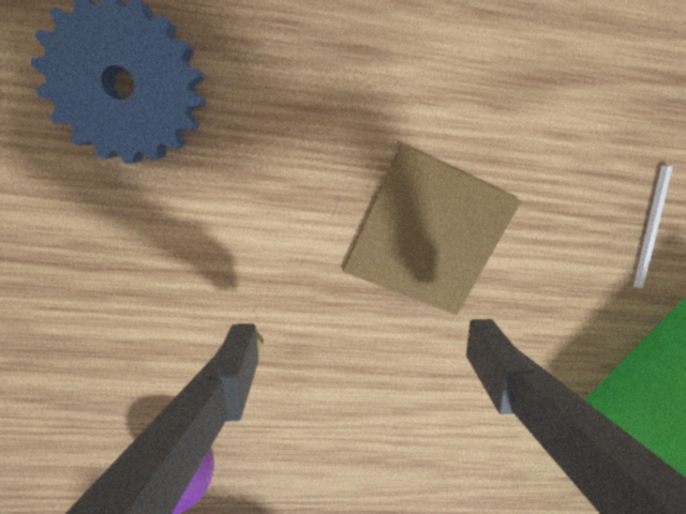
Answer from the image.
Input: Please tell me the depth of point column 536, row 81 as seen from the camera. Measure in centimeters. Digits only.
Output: 14.5
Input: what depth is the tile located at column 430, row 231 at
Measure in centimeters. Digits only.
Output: 15.7
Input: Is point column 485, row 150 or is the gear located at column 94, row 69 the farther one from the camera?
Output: point column 485, row 150
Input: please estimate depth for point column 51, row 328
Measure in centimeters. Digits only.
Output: 15.8
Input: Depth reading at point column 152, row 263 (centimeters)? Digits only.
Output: 15.4
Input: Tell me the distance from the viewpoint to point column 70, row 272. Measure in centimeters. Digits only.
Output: 15.2
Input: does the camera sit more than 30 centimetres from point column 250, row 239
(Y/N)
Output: N.
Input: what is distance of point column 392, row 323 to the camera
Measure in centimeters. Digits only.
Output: 17.2
